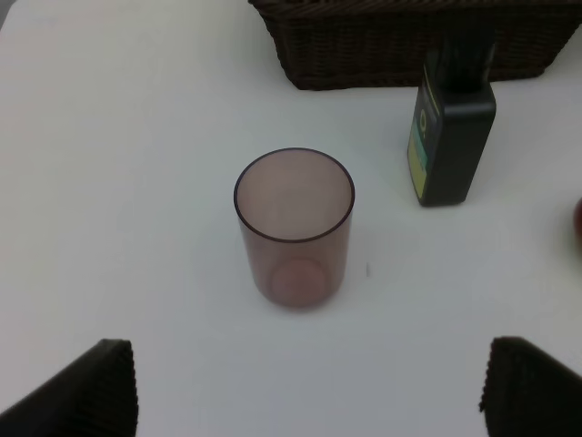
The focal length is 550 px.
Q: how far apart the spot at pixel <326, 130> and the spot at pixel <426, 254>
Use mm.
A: It's about 148 mm.
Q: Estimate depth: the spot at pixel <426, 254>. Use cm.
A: Somewhere near 41.9 cm.
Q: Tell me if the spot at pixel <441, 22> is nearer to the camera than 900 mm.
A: yep
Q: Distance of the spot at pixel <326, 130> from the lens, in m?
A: Looks like 0.493 m.
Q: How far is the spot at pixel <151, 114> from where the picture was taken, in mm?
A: I'd say 498 mm.
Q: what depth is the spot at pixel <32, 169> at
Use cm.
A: The spot at pixel <32, 169> sits about 45.4 cm away.
